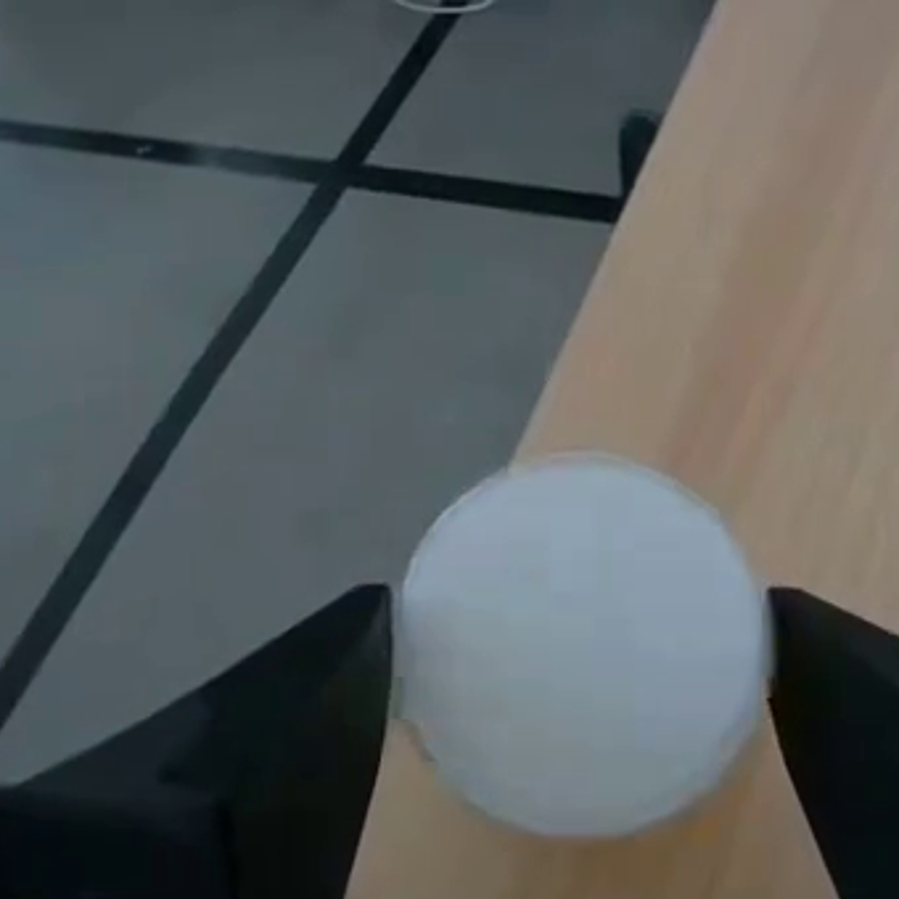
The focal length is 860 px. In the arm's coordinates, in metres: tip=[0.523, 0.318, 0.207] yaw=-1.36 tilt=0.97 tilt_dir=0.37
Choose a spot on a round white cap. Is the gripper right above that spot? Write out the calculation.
Round white cap: at (580, 606)
Going straight down, the gripper lands at: (592, 633)
Offset right in the picture ≈ 0.000 m
Offset up in the picture ≈ -0.004 m
Picture right, in the arm's axes = (cos(yaw), sin(yaw)) = (cos(-1.36), sin(-1.36)) = (0.209, -0.978)
Picture up, in the arm's axes = (-sin(yaw), cos(yaw)) = (0.978, 0.209)
Move = offset right × picture right + offset up × picture up = 0.000 × (0.209, -0.978) + (-0.004) × (0.978, 0.209) = (-0.004, -0.001) m
Target = tip + move = (0.523, 0.318) + (-0.004, -0.001) = (0.519, 0.317) m
Distance to move = √((-0.004)² + (-0.001)²) = 0.004 m
Lined up (within 0.02 m)? 0.004 < 0.02, so yes
